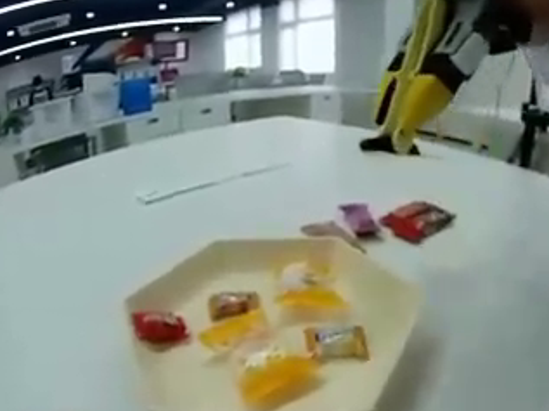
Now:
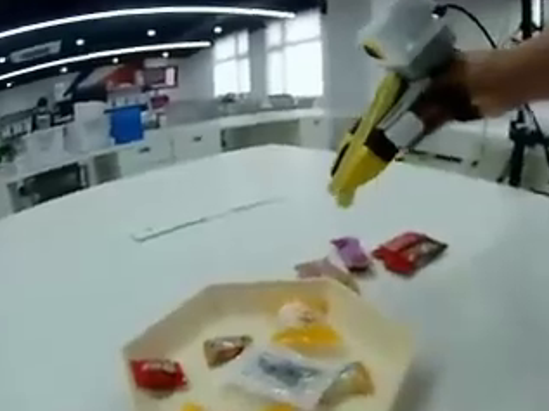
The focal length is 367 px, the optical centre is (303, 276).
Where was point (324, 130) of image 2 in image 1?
[335, 105]
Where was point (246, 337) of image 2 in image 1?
[251, 293]
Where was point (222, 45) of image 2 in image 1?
[234, 21]
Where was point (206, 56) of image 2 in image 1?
[218, 31]
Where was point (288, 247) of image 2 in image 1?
[294, 210]
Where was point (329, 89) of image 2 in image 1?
[341, 65]
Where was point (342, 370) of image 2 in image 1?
[344, 332]
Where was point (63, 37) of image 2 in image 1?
[72, 10]
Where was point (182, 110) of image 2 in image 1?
[192, 83]
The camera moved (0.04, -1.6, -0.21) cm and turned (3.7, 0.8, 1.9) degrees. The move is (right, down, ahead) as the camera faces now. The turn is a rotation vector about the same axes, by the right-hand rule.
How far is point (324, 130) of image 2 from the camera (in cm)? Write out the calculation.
Same point in image 1: (335, 105)
Lens distortion: too large to triangulate
Estimated depth ≈ 338.4 cm
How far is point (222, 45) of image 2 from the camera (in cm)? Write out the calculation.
Same point in image 1: (234, 21)
Lens distortion: too large to triangulate
Estimated depth ≈ 547.3 cm
